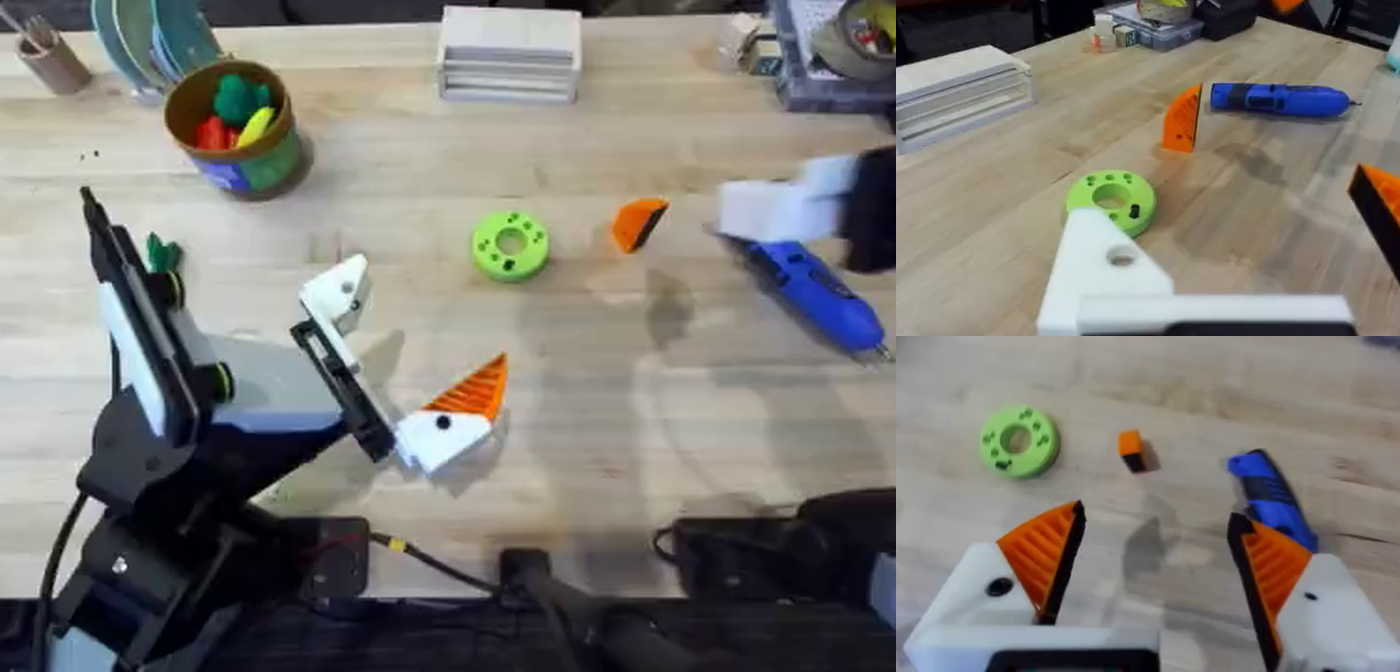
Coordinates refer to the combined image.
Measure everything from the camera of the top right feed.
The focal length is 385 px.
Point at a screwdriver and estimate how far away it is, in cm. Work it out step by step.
Pixel: (1280, 101)
Edge pixels: (1211, 95), (1355, 104)
Apparent size = sqrt((1355 - 1211)**2 + (104 - 95)**2) = 144 px
Actual size ~ 21.9 cm
Distance from the camera = focal length * actual size / apparent size = 385 * 21.9 / 144 = 58.6 cm
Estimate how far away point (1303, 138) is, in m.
0.534
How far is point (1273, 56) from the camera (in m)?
0.763
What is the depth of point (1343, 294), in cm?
33.8
